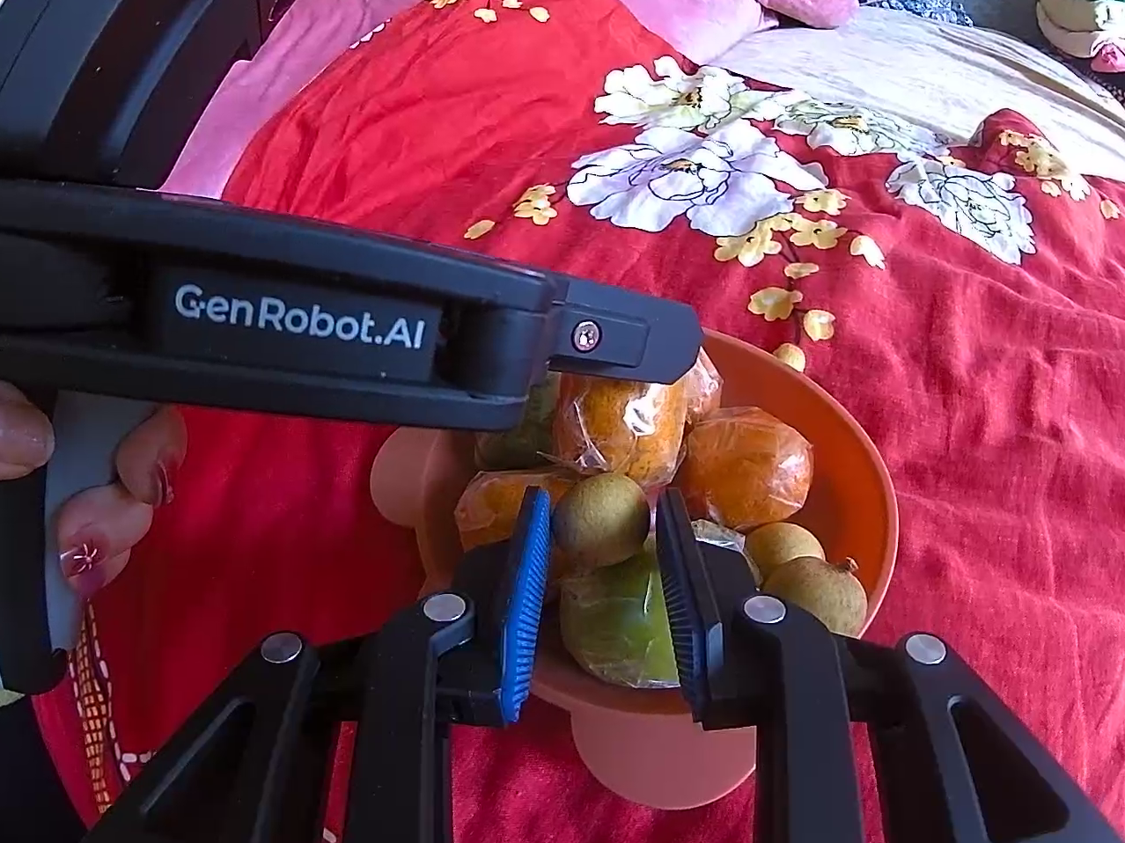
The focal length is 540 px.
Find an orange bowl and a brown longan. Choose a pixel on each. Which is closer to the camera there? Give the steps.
Orange bowl: pixel (862, 470), depth: about 14.3 cm
Brown longan: pixel (602, 517), depth: about 12.2 cm
Depths: 12.2 < 14.3
Closer: brown longan
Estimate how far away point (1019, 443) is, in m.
0.149
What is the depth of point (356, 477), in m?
0.182
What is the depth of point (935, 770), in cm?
4.0
